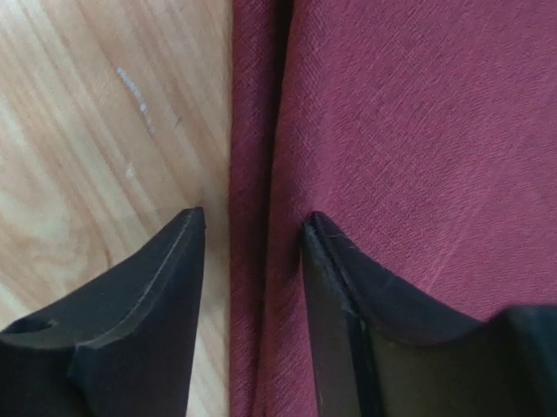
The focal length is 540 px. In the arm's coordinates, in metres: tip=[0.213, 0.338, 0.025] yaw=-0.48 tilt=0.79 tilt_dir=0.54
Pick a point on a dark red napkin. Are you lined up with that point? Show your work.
Dark red napkin: pixel (516, 18)
Where the gripper would land if it went straight down: (237, 214)
Gap right in the picture ≈ 0.108 m
Gap up in the picture ≈ 0.055 m
Picture right, in the arm's axes = (cos(yaw), sin(yaw)) = (cos(-0.48), sin(-0.48)) = (0.887, -0.462)
Picture up, in the arm's axes = (-sin(yaw), cos(yaw)) = (0.462, 0.887)
Move = gap right × picture right + gap up × picture up = 0.108 × (0.887, -0.462) + 0.055 × (0.462, 0.887) = (0.121, -0.001) m
New position = tip + move = (0.213, 0.338) + (0.121, -0.001) = (0.334, 0.337) m
Length of the move = √(0.121² + (-0.001)²) = 0.121 m
Lined up (within 0.02 m)? 0.121 ≥ 0.02, so no
